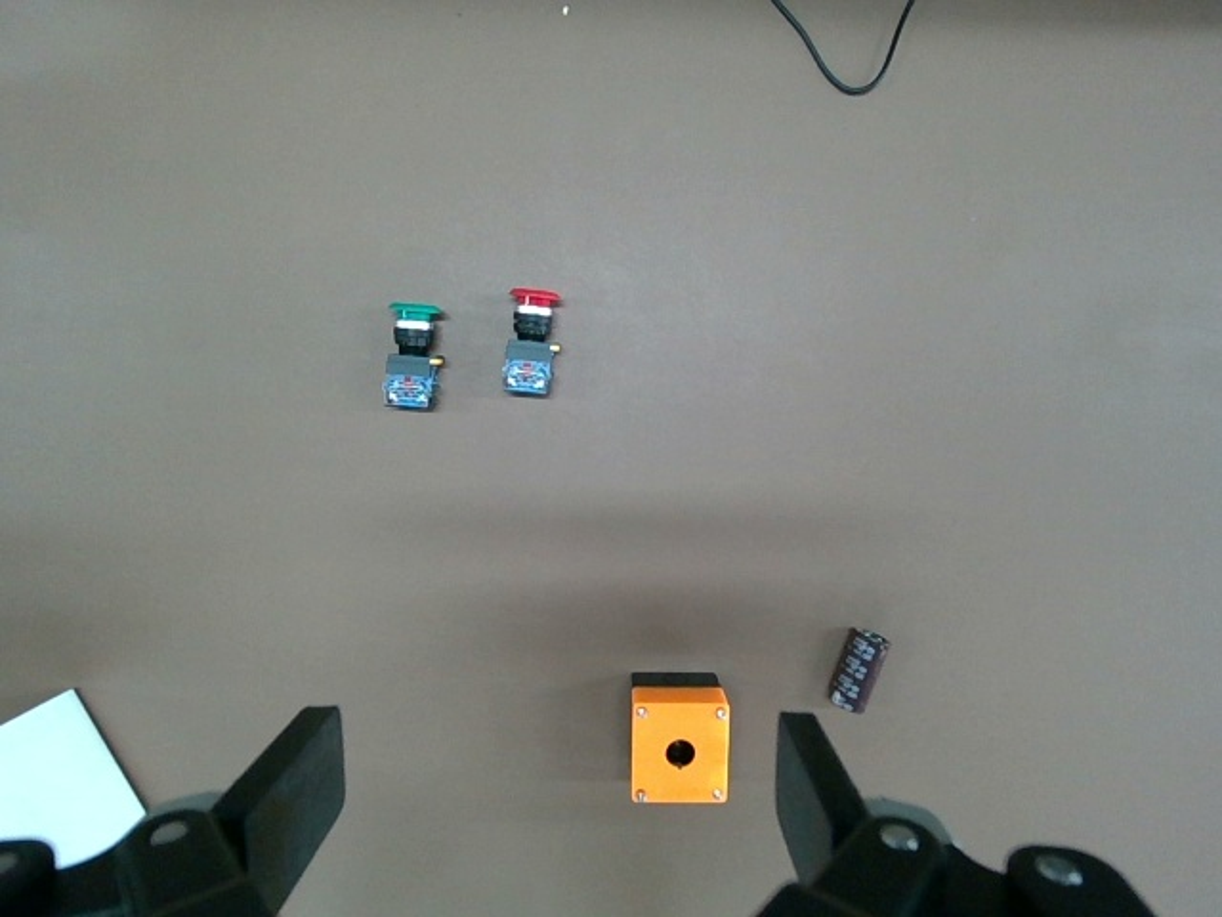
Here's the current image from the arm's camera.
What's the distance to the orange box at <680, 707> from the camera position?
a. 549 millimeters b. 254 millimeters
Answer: a. 549 millimeters
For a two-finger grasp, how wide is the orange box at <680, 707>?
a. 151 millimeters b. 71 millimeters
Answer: b. 71 millimeters
